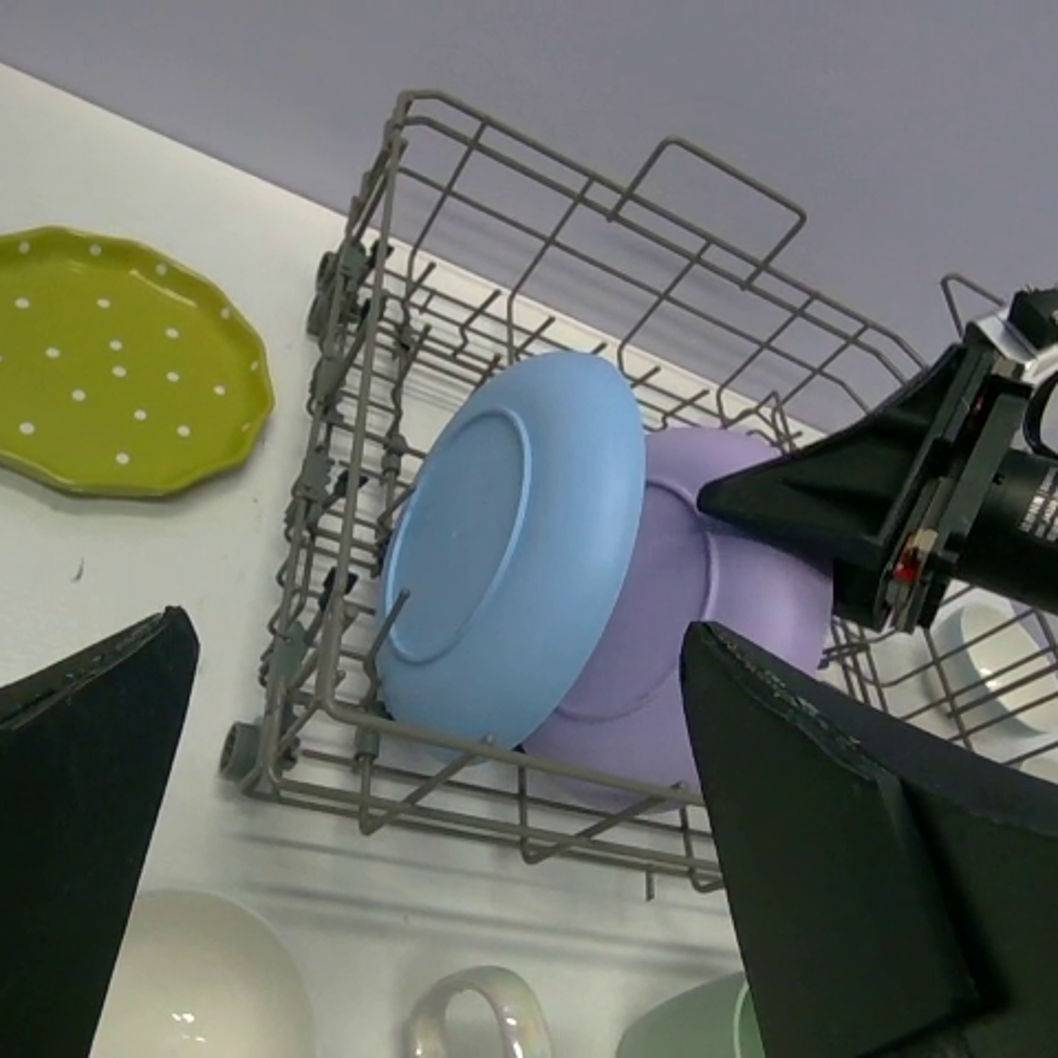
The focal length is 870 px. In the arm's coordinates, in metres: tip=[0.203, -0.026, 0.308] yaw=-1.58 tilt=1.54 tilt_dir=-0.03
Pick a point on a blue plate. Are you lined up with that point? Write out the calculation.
Blue plate: pixel (519, 527)
Going straight down, the gripper lands at: (113, 961)
Gap right in the picture ≈ 0.088 m
Gap up in the picture ≈ 0.133 m
Picture right, in the arm's axes = (cos(yaw), sin(yaw)) = (cos(-1.58), sin(-1.58)) = (-0.009, -1.000)
Picture up, in the arm's axes = (-sin(yaw), cos(yaw)) = (1.000, -0.009)
Move = gap right × picture right + gap up × picture up = 0.088 × (-0.009, -1.000) + 0.133 × (1.000, -0.009) = (0.132, -0.089) m
New position = tip + move = (0.203, -0.026) + (0.132, -0.089) = (0.335, -0.115) m
Length of the move = √(0.132² + (-0.089)²) = 0.159 m
Lined up (within 0.02 m)? 0.159 ≥ 0.02, so no
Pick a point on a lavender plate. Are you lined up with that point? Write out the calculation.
Lavender plate: pixel (695, 567)
Going straight down, the gripper lands at: (113, 961)
Gap right in the picture ≈ 0.168 m
Gap up in the picture ≈ 0.135 m
Picture right, in the arm's axes = (cos(yaw), sin(yaw)) = (cos(-1.58), sin(-1.58)) = (-0.009, -1.000)
Picture up, in the arm's axes = (-sin(yaw), cos(yaw)) = (1.000, -0.009)
Move = gap right × picture right + gap up × picture up = 0.168 × (-0.009, -1.000) + 0.135 × (1.000, -0.009) = (0.133, -0.169) m
New position = tip + move = (0.203, -0.026) + (0.133, -0.169) = (0.336, -0.195) m
Length of the move = √(0.133² + (-0.169)²) = 0.215 m
Lined up (within 0.02 m)? 0.215 ≥ 0.02, so no
